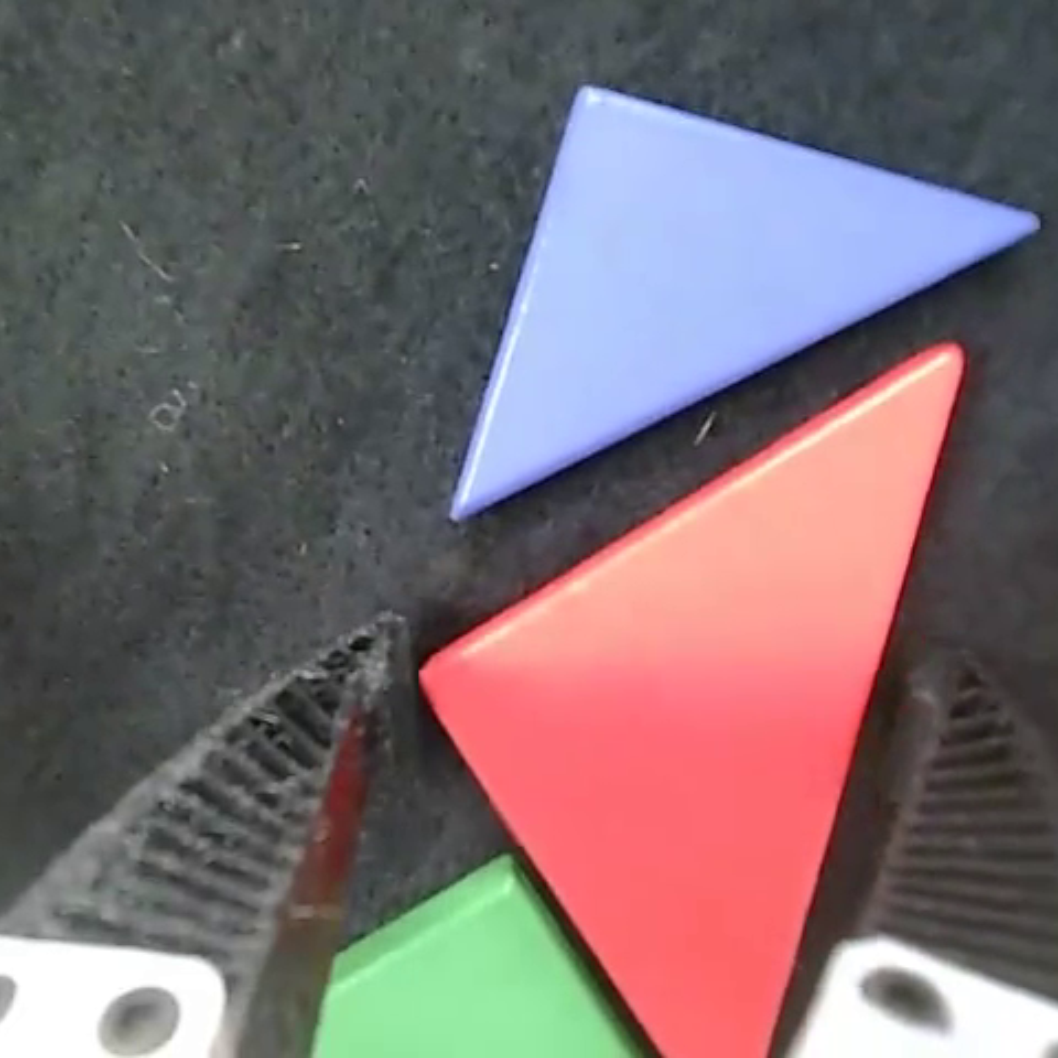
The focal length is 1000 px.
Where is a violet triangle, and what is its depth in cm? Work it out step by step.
Pixel: (688, 274)
Opposite edges: (605, 89), (748, 375)
Size in pixels = √((748 − 605)² + (375 − 89)²) = 320 px
True size ≈ 3.7 cm
Distance from the camera = focal length × true size ÷ size in pixels = 1000 × 3.7 ÷ 320 = 11.6 cm
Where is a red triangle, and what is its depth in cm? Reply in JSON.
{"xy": [699, 706], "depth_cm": 12.2}
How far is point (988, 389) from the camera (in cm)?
11.7
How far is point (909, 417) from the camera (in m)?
0.11
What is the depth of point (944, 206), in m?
0.11
